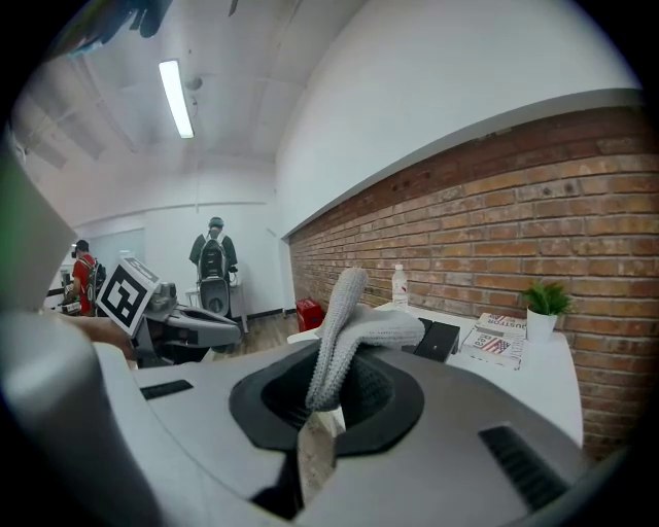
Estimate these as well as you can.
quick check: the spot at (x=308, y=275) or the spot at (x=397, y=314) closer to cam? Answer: The spot at (x=397, y=314).
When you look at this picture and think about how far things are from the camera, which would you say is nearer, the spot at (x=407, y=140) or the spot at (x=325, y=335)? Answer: The spot at (x=325, y=335).
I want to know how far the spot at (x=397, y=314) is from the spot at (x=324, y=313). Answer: About 169.7 cm.
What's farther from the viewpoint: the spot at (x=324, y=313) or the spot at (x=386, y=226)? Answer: The spot at (x=324, y=313).
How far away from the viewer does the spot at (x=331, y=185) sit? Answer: About 105.1 cm.
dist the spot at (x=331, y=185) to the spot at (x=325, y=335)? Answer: About 112.8 cm.
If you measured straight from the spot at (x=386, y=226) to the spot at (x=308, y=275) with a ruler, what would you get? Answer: About 139.9 cm.
